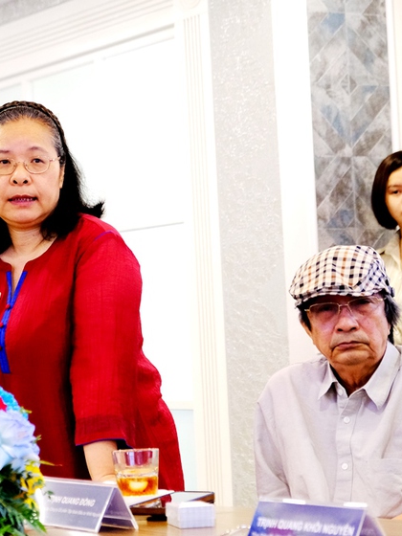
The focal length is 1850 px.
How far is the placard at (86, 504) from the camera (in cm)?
317.3
